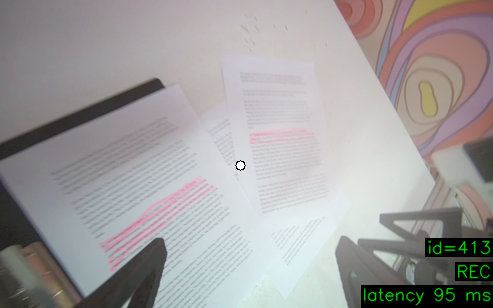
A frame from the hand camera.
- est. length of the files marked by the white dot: 29.3 cm
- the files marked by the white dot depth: 28.1 cm
